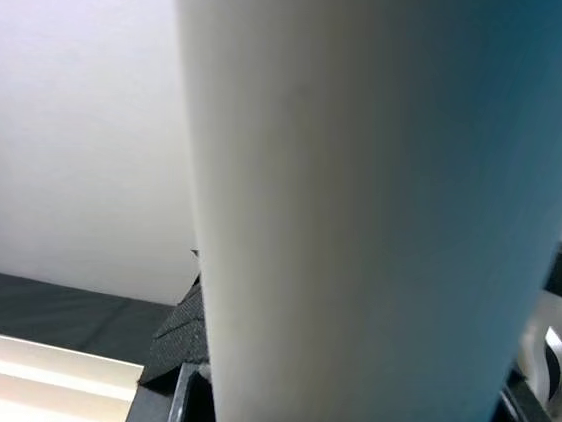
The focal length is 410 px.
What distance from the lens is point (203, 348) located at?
7.0cm

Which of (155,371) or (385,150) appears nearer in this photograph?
(385,150)

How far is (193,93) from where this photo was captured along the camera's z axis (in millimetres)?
51

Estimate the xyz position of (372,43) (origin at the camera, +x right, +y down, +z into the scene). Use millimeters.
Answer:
(9, -16, 39)

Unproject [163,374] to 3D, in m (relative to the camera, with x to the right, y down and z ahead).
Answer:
(-0.020, 0.027, 0.068)

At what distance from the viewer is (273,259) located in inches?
1.99

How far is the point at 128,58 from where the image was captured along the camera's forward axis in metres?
0.636

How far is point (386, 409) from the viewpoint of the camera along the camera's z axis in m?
0.056

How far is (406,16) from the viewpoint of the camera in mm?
38

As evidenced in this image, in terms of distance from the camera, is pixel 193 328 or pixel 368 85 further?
pixel 193 328

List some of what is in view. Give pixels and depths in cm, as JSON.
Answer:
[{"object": "leg", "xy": [358, 215], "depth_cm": 4.6}]

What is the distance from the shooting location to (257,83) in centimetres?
4.4

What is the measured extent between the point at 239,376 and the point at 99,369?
1.706 feet

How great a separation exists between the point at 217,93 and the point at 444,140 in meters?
0.026

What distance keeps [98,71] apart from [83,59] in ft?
0.096

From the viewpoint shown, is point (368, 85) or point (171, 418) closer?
point (368, 85)

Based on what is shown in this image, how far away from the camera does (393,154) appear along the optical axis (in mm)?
43

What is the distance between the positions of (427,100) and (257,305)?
1.27 inches
